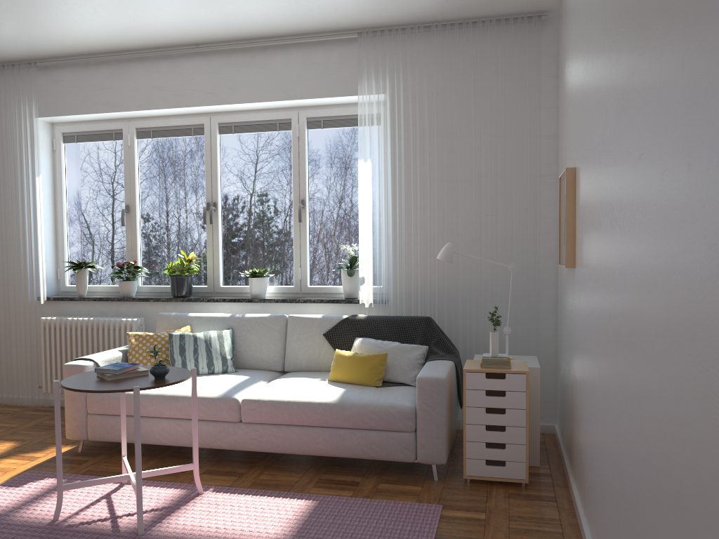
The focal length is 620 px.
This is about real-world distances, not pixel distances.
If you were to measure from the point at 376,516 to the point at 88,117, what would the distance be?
411cm

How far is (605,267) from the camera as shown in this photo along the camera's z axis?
2.26 meters

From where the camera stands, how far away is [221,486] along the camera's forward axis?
346cm

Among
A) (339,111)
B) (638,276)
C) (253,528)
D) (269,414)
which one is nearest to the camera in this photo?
(638,276)

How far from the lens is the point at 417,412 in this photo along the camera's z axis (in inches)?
137

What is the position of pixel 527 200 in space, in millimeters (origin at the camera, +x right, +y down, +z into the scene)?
(1158, -551, 4285)

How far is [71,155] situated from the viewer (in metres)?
5.48

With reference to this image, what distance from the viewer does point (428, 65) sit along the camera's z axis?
4.41 m

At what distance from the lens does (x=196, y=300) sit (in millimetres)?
4945

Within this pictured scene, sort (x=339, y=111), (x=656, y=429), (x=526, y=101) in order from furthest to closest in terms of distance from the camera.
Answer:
(x=339, y=111)
(x=526, y=101)
(x=656, y=429)

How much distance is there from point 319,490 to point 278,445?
1.38ft

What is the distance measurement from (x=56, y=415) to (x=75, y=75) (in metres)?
3.30

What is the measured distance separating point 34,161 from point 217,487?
11.1 feet

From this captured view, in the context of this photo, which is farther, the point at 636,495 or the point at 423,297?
the point at 423,297

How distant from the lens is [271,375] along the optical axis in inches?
169

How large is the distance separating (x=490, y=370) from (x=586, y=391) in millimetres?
670

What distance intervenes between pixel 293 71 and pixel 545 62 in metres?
1.83

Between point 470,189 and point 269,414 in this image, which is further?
point 470,189

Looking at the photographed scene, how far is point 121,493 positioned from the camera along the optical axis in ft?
11.0

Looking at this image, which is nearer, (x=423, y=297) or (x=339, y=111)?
(x=423, y=297)

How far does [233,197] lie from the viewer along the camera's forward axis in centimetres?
514

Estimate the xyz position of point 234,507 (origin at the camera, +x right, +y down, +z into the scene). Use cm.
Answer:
(-63, 114, 313)

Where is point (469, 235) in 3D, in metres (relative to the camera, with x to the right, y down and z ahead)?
(0.78, -0.32, 4.40)
